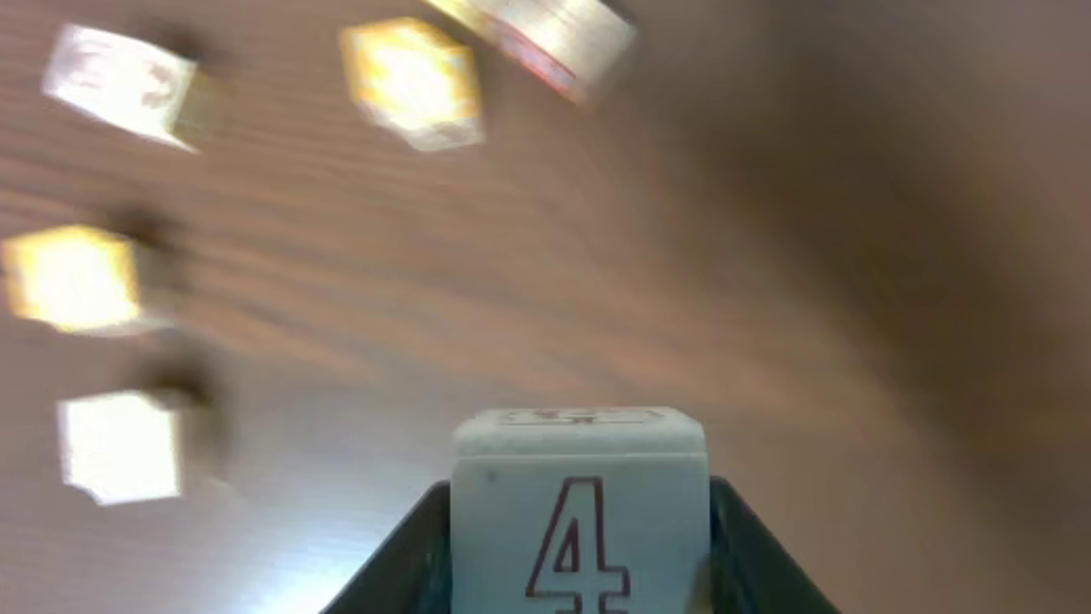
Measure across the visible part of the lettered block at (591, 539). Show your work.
Real span ~ 3.0 cm
Edge pixels: (451, 539), (708, 539)
Span in pixels = 708 - 451 = 257 px
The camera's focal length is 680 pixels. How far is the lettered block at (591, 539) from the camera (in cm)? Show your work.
Depth = focal length * real span / span in pixels = 680 * 3.0 / 257 = 7.9 cm
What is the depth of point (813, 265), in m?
0.29
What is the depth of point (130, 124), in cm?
26.3
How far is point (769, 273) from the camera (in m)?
0.29
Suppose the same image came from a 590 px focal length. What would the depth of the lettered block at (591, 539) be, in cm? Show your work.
Depth = focal length * real span / span in pixels = 590 * 3.0 / 257 = 6.9 cm
